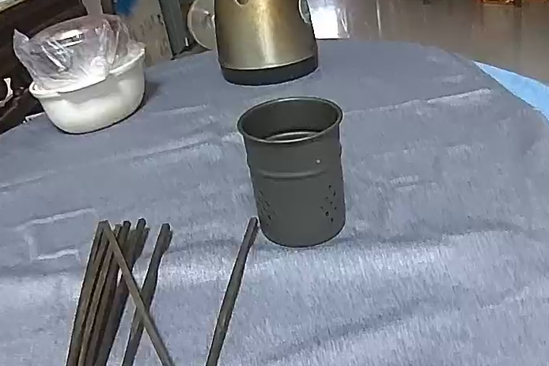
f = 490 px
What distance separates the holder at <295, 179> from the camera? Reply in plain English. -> The depth is 355 mm.
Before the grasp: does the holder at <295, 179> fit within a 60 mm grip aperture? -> No
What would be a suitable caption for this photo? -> A dark, empty cup and several chopsticks on a cloth-covered table.
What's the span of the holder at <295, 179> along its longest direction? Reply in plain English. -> Roughly 124 mm.
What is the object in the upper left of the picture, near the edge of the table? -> It is a white bowl with a clear plastic bag in it.
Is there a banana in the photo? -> No, there is no banana in the photo.
